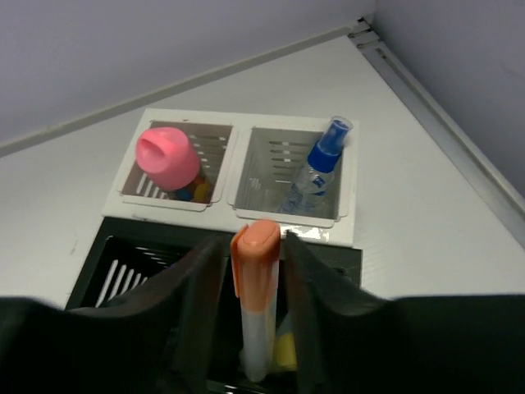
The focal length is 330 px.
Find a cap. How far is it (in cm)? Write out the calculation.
Location: (165, 152)
Edge pixels: (145, 131), (190, 181)
Size in pixels = sqrt((190 - 145)^2 + (181 - 131)^2) = 67 px
Real size: about 5.0 cm
Depth = focal length * real size / size in pixels = 330 * 5.0 / 67 = 24.6 cm
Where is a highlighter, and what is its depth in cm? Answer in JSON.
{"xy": [256, 245], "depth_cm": 13.7}
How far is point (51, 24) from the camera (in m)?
0.39
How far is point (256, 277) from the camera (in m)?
0.14
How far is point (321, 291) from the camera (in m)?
0.08
